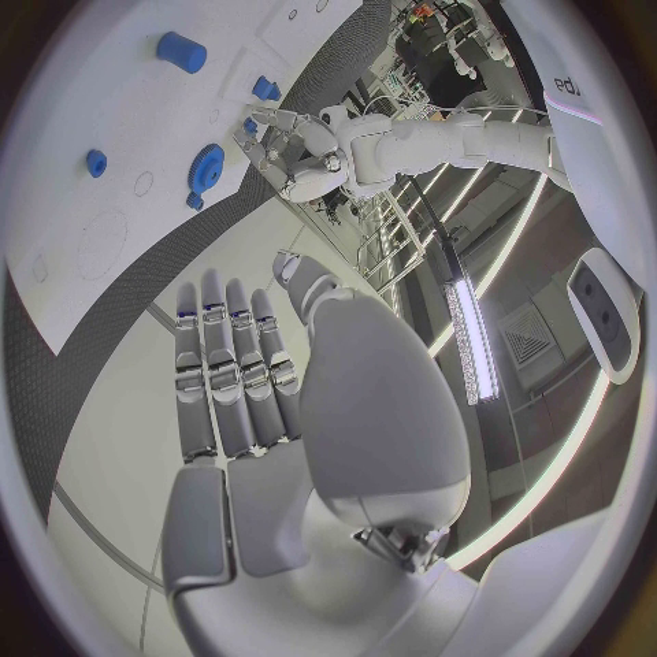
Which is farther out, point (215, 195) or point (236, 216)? point (236, 216)
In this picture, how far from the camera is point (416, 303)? approx. 223.4 cm
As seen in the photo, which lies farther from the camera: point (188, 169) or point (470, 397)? point (470, 397)
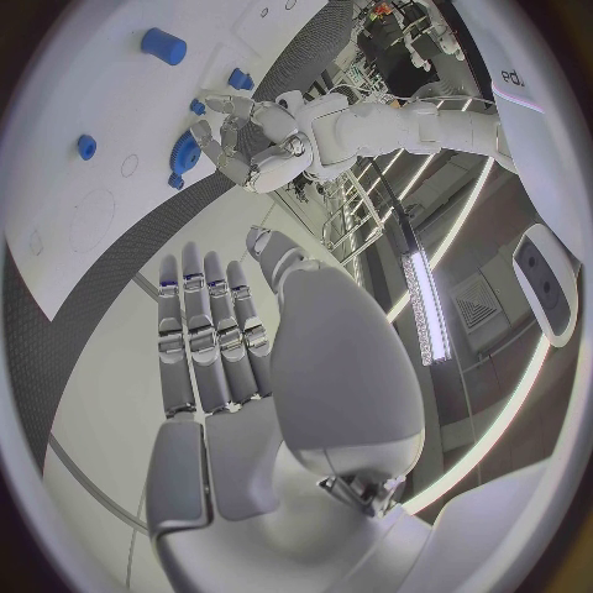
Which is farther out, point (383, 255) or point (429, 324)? point (383, 255)
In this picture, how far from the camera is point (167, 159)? approx. 16.2 cm
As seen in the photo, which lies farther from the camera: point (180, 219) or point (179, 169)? point (180, 219)
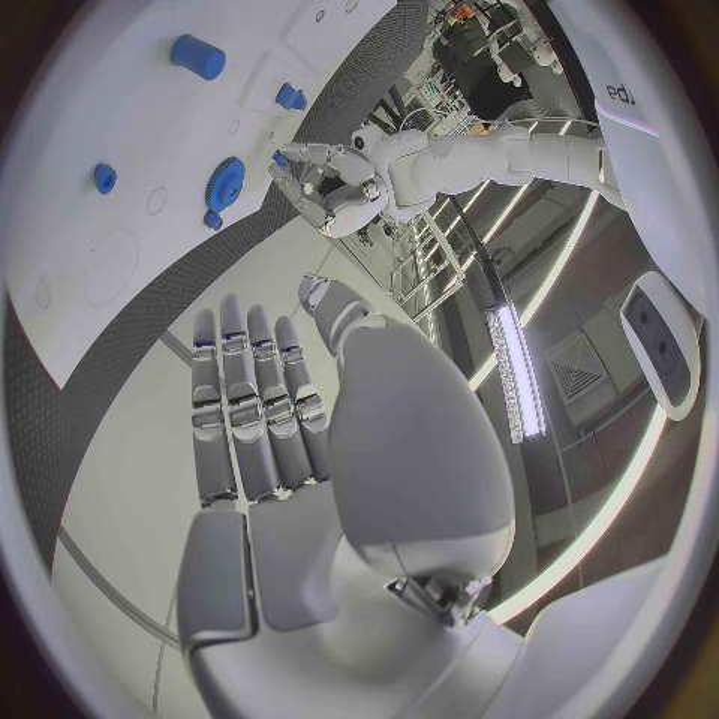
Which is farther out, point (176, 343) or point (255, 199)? point (176, 343)
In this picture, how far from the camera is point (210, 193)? approx. 16.6 cm
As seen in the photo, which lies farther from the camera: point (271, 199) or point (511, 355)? point (511, 355)
